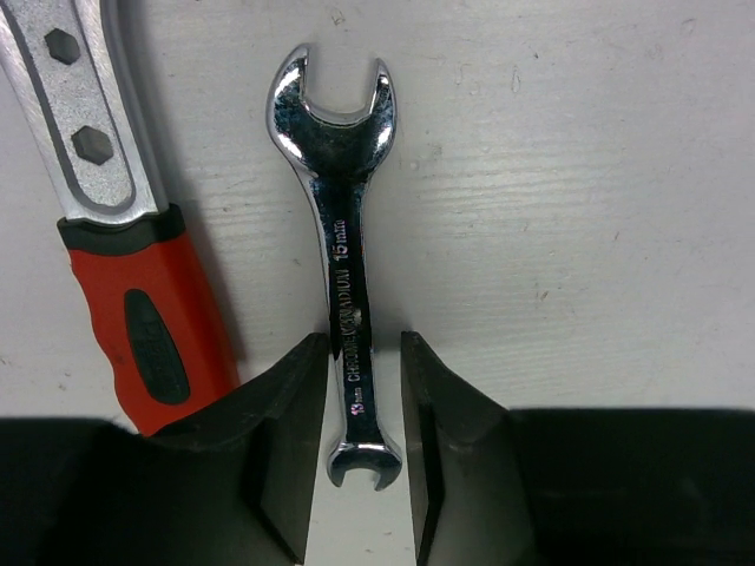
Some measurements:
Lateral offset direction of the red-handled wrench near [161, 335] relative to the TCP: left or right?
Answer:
left
